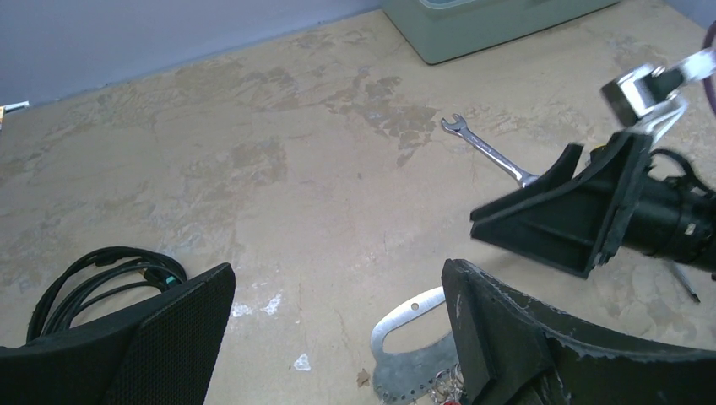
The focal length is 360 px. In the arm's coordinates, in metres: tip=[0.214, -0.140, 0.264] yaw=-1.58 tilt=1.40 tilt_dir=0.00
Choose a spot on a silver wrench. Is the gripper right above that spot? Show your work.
Silver wrench: pixel (456, 128)
Where the gripper would land: (368, 363)
Offset right in the image ≈ 0.126 m
Offset up in the image ≈ 0.300 m
Image right, in the arm's axes = (cos(yaw), sin(yaw)) = (cos(-1.58), sin(-1.58)) = (-0.009, -1.000)
Image up, in the arm's axes = (-sin(yaw), cos(yaw)) = (1.000, -0.009)
Move = offset right * image right + offset up * image up = 0.126 * (-0.009, -1.000) + 0.300 * (1.000, -0.009) = (0.299, -0.129) m
Target = tip + move = (0.214, -0.140) + (0.299, -0.129) = (0.513, -0.269) m
Distance to move = sqrt(0.299^2 + (-0.129)^2) = 0.326 m
Lined up (within 0.02 m)? 0.326 >= 0.02, so no
